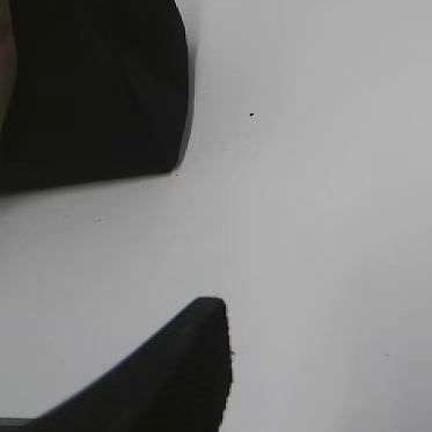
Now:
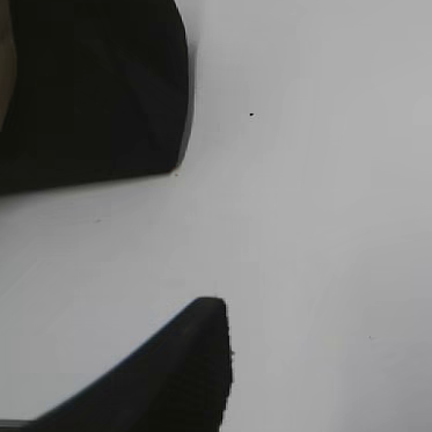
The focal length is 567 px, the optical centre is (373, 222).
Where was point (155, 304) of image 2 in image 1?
[155, 303]
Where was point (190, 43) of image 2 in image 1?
[190, 42]
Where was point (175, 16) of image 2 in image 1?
[175, 16]
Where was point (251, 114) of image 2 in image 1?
[251, 113]
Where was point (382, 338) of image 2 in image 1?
[382, 338]
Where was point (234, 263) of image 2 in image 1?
[234, 262]
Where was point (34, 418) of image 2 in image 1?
[35, 417]
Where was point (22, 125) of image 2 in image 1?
[22, 124]
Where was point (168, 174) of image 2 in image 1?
[168, 174]
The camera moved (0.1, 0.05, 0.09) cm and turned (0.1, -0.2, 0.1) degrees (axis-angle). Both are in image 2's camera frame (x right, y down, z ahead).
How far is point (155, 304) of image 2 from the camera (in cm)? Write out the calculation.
Match in image 1: (155, 303)
Lens distortion: small
With the camera's turn undone = (155, 303) rotated by (-0.1, 0.2, -0.1) degrees = (157, 304)
Disparity in x = 157 - 155 = 2 px, too small to triangulate
Estimated depth ≈ 35.5 cm
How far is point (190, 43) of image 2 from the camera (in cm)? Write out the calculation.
Match in image 1: (190, 42)
Lens distortion: small
With the camera's turn undone = (190, 42) rotated by (-0.1, 0.2, -0.1) degrees = (192, 44)
Disparity in x = 192 - 190 = 2 px, too small to triangulate
Estimated depth ≈ 49.7 cm
